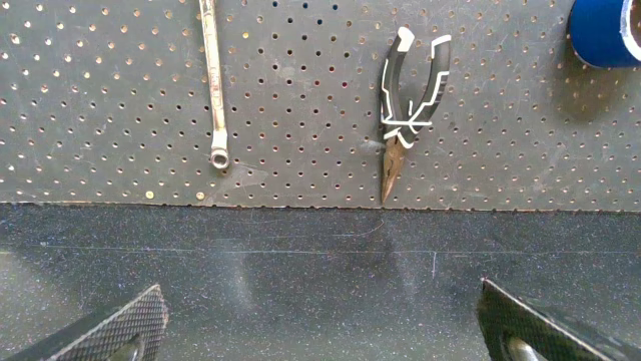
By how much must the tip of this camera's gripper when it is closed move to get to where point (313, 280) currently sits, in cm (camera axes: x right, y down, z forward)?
(0.0, 4.8, 18.0)

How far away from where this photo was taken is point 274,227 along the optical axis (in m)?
0.327

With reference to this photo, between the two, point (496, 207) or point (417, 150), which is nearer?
point (417, 150)

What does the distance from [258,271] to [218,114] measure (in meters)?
0.148

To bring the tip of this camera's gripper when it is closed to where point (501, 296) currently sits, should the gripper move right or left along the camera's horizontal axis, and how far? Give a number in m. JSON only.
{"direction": "right", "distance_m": 0.048}

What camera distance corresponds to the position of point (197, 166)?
32.8 centimetres

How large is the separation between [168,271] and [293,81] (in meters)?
0.200

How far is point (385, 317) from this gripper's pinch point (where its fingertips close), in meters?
0.179

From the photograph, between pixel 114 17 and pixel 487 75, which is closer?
pixel 114 17

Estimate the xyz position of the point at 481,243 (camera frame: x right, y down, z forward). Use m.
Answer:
(0.169, 0.062, 0.326)

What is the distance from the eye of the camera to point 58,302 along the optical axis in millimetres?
244

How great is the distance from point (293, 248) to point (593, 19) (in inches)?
12.90

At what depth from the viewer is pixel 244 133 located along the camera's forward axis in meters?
0.318

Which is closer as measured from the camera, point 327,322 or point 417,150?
point 327,322

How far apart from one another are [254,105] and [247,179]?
0.077 meters

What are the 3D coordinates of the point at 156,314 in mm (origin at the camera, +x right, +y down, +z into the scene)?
(-47, 40, 96)

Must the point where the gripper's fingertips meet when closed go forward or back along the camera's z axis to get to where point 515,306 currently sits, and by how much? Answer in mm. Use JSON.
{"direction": "back", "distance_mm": 19}

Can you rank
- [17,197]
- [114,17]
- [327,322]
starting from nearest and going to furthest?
1. [327,322]
2. [114,17]
3. [17,197]

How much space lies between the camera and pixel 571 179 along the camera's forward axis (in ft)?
1.171

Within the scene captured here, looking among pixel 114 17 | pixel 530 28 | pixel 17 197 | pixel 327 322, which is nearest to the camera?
pixel 327 322

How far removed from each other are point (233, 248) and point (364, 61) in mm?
209

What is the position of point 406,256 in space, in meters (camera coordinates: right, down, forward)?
(0.087, 0.070, 0.305)

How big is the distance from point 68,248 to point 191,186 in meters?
0.118

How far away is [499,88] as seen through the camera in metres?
0.313

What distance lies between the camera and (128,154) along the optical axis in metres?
0.320

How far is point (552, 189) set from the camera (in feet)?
1.183

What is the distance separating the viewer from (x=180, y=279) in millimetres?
269
